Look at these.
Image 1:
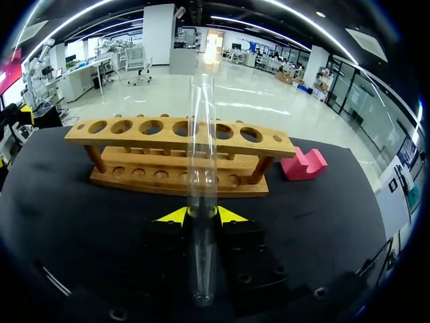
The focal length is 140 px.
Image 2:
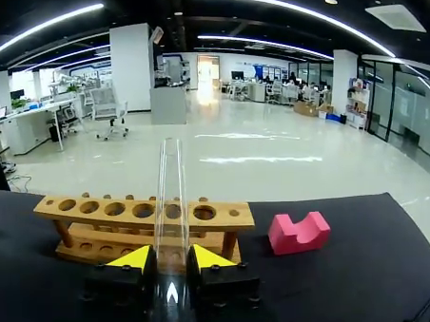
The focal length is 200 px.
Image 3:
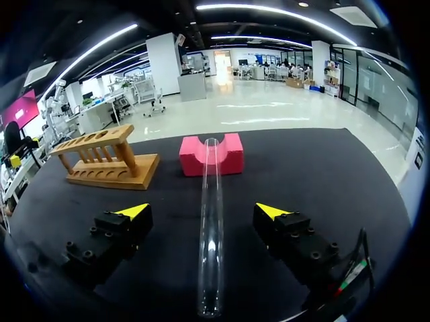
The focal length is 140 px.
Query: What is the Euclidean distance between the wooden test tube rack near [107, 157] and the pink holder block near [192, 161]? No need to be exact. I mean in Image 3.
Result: 18 cm
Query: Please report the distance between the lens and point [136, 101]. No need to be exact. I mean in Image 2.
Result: 468 cm
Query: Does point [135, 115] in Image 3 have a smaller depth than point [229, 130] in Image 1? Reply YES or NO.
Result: NO
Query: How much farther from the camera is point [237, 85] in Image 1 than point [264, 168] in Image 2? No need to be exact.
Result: 72 cm
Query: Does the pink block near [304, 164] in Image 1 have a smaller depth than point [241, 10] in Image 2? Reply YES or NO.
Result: YES
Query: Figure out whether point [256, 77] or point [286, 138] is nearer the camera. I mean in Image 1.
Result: point [286, 138]
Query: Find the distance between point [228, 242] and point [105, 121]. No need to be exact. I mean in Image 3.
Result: 429 cm
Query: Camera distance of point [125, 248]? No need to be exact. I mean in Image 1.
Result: 11 cm
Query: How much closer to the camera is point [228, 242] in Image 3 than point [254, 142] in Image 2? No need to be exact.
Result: 309 cm
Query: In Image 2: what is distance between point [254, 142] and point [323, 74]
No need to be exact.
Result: 533 cm
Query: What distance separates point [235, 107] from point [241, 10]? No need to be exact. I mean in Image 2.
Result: 272 cm
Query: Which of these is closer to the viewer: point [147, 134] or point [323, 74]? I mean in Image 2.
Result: point [147, 134]
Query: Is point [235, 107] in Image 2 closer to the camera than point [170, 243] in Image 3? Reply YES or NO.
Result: NO
